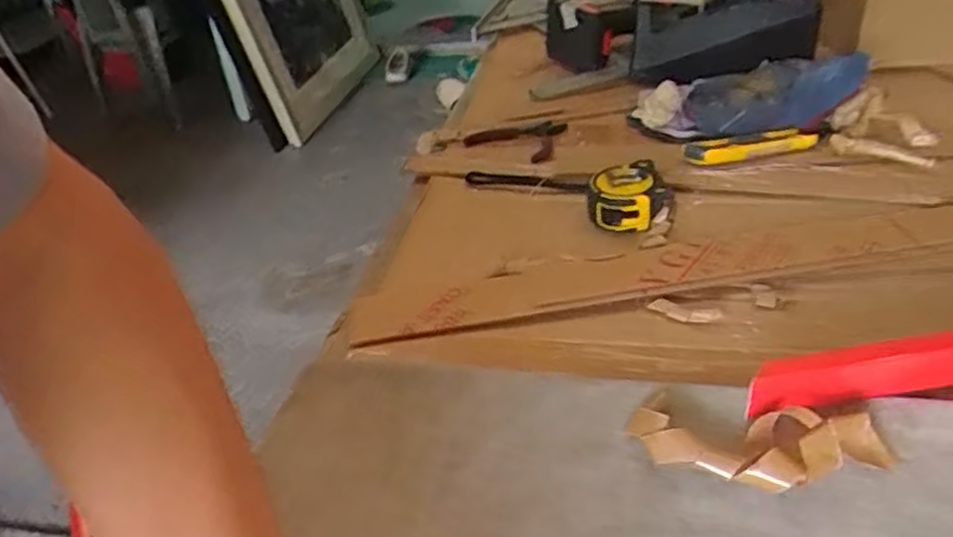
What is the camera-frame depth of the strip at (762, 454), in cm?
40.4
